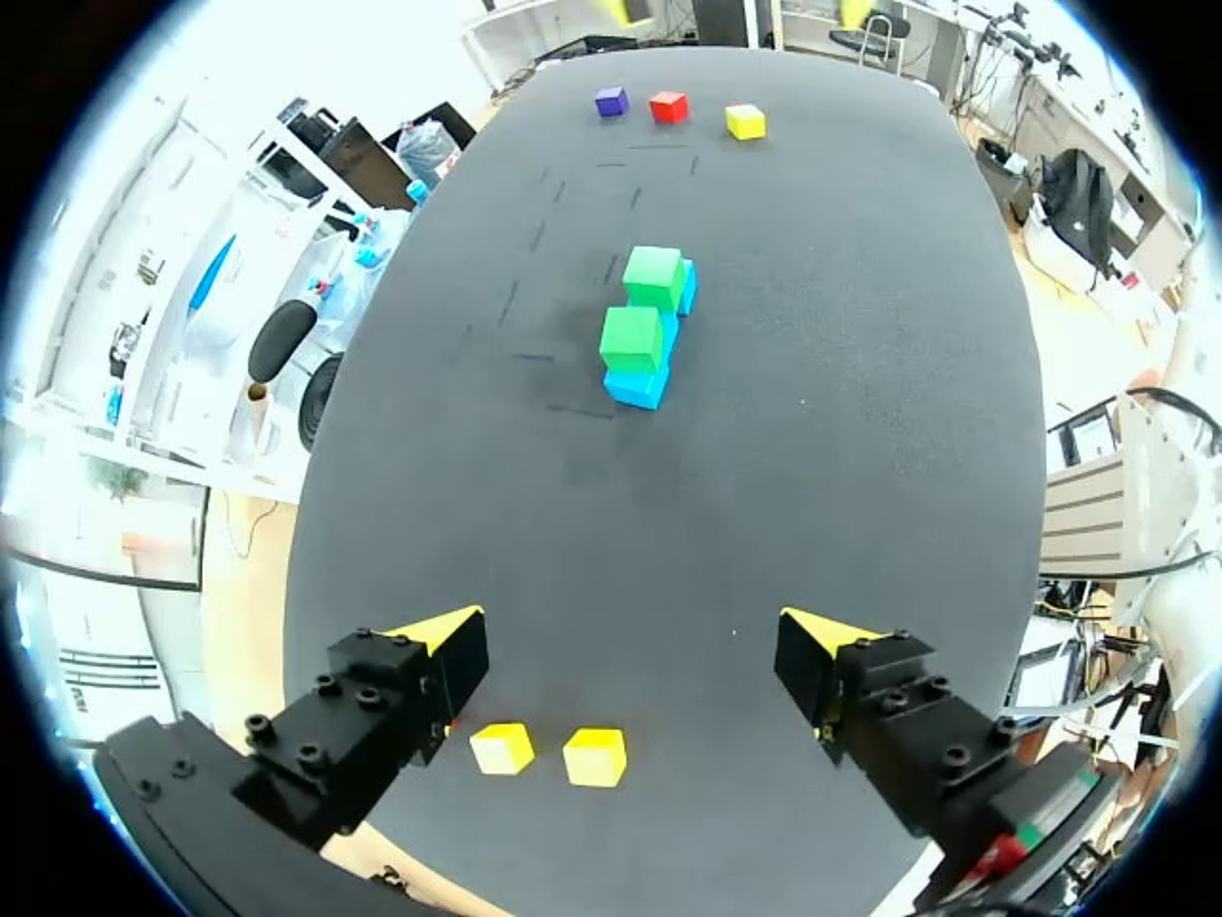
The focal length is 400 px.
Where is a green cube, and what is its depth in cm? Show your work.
Position in the image: (631, 348)
Edge pixels: (602, 340), (661, 340)
Size in pixels = 661 - 602 = 59 px
Actual size: about 3.3 cm
Depth = focal length * actual size / size in pixels = 400 * 3.3 / 59 = 22.4 cm
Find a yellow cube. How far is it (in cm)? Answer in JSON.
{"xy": [596, 759], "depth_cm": 19.3}
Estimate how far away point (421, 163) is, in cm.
127.3
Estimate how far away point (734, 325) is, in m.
0.261
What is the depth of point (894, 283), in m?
0.240
